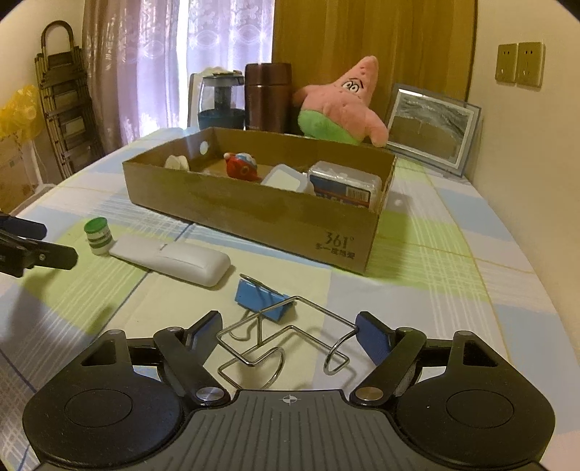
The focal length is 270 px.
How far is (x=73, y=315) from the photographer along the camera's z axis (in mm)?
183

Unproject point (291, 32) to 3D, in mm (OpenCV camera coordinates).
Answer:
(6, -531, 500)

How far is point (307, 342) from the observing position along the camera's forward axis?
0.187 metres

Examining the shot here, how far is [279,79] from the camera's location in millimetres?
508

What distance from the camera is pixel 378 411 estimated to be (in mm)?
51

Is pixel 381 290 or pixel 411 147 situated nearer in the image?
pixel 381 290

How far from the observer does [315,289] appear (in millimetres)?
231

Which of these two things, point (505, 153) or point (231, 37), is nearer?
point (505, 153)

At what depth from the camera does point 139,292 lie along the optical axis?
0.215 m

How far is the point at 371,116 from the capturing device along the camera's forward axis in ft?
1.623

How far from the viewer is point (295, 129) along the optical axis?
0.612 m

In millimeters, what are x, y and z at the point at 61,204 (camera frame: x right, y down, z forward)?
(-391, -80, 338)

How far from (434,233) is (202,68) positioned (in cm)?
159.9

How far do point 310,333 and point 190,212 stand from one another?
19.6 centimetres

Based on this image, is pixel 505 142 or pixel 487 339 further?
pixel 505 142

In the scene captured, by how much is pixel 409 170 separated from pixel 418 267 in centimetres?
32.3

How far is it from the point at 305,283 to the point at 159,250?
14.1cm
